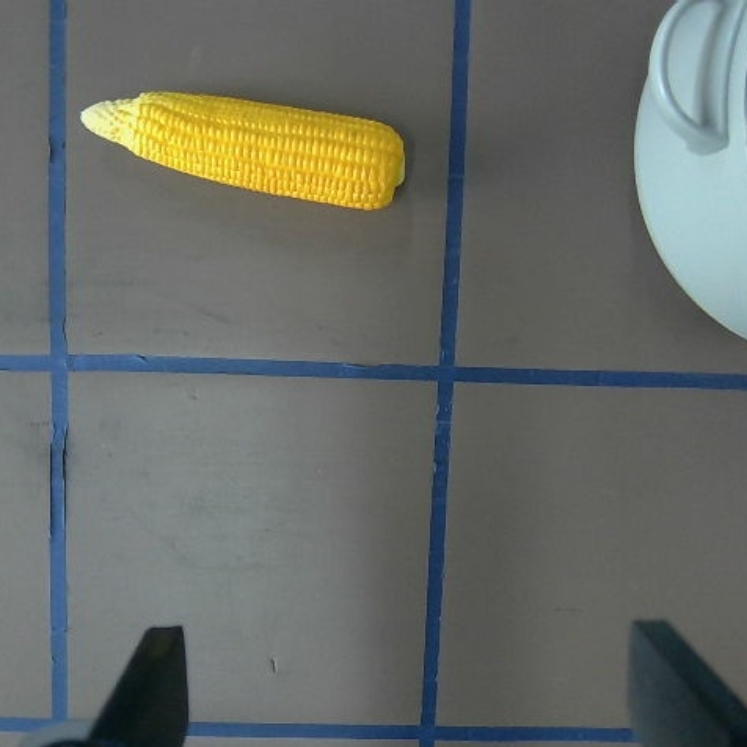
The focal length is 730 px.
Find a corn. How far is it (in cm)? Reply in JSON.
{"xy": [280, 149], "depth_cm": 39.4}
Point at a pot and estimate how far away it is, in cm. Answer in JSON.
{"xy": [739, 116], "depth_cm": 32.1}
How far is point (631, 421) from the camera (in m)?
0.46
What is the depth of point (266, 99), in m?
0.44
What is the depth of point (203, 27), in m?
0.43
